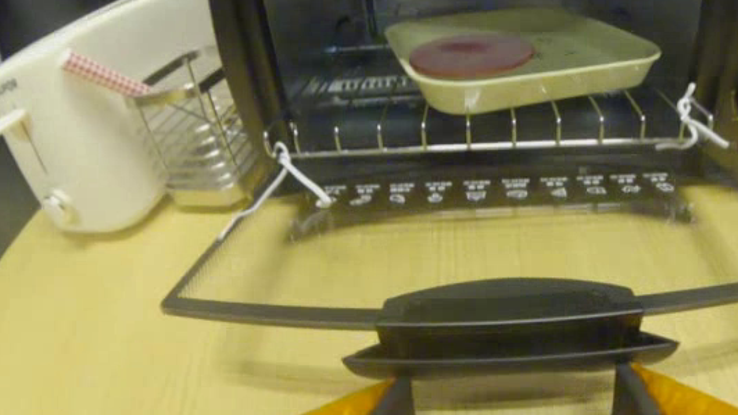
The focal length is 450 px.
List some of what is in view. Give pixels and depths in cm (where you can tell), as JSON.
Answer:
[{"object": "door handle", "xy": [509, 322], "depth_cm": 12.0}, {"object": "electric oven", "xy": [512, 31]}, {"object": "toaster", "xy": [82, 107]}]

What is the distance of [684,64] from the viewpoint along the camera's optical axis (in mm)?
201

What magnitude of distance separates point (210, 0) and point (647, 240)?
0.960 ft

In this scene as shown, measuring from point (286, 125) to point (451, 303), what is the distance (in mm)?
188

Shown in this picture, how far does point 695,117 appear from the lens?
0.203 metres

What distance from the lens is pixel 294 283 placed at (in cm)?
24.9

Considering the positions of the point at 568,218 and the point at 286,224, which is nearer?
the point at 568,218

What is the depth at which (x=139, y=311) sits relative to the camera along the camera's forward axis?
0.256m

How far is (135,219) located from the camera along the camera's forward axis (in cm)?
32.5

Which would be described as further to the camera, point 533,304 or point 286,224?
point 286,224

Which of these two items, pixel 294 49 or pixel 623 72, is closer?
pixel 623 72

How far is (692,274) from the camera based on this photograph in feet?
0.607

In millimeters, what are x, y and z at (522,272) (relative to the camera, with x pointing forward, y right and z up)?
(221, 79, -40)

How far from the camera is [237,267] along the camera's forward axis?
10.66 inches

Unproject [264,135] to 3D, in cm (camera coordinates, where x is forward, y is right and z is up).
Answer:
(27.5, -6.8, 5.0)

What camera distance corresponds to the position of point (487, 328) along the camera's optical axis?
0.123m

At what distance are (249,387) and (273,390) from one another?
14 mm

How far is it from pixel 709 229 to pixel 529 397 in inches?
6.30
